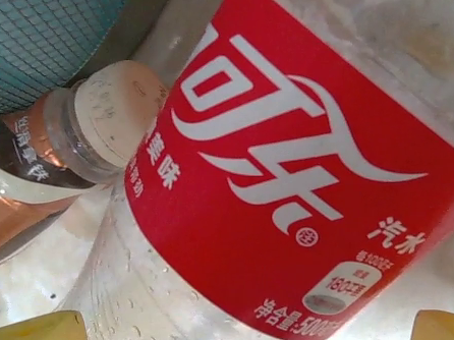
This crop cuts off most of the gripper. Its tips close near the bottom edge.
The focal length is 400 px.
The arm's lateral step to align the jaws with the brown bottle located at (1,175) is 8 centimetres to the left.
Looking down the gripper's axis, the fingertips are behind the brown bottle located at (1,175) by 5 centimetres.
